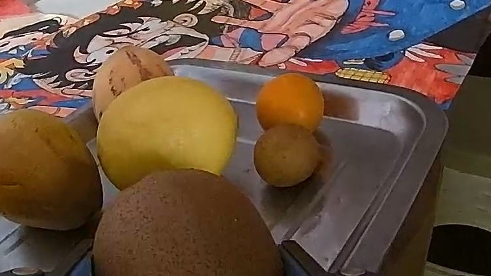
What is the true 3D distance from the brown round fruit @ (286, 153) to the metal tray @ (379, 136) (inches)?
About 2.1 in

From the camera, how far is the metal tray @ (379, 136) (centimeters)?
About 21.7 cm

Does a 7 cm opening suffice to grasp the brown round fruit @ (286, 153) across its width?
Yes

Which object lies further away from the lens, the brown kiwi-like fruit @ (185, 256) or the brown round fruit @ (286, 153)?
The brown round fruit

